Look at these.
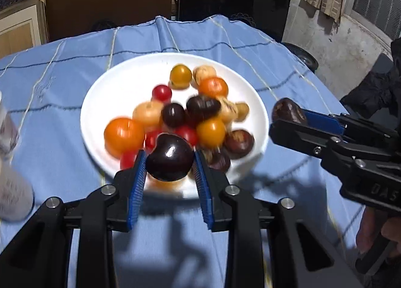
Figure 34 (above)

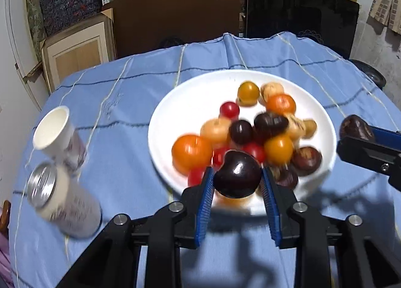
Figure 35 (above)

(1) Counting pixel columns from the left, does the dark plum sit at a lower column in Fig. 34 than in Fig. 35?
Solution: Yes
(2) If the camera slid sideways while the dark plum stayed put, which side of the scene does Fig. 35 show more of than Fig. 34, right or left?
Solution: Left
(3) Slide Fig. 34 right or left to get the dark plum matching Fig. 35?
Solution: Right
